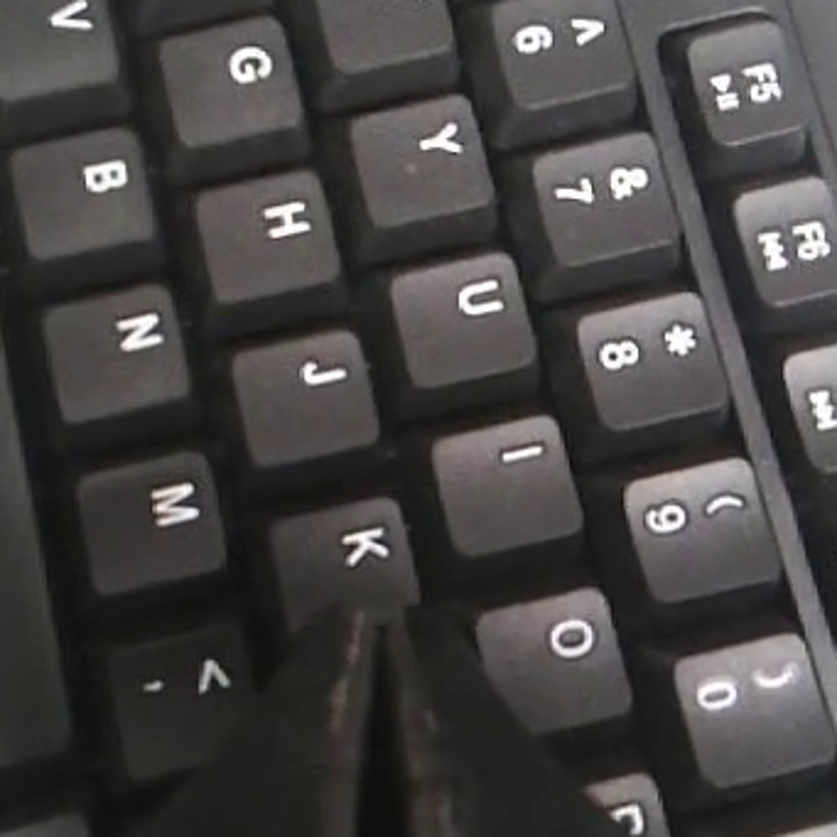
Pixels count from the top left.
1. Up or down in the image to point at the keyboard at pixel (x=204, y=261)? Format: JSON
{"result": "up"}
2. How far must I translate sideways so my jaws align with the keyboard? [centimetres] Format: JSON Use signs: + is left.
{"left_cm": 1.9}
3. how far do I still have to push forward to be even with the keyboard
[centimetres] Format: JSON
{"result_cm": 3.1}
